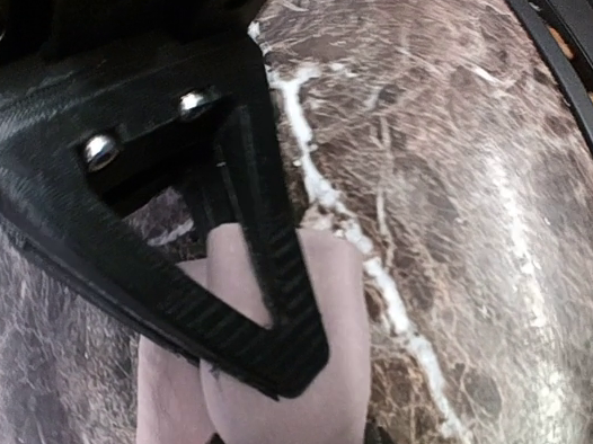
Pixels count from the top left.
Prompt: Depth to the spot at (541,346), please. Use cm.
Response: 9.0 centimeters

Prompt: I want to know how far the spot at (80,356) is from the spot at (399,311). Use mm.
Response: 130 millimeters

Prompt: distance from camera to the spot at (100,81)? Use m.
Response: 0.063 meters

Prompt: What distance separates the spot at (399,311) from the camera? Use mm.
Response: 108 millimeters

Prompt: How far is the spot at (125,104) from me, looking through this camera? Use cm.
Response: 6.5 centimeters

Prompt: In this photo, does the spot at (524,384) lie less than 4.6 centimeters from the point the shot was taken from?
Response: No

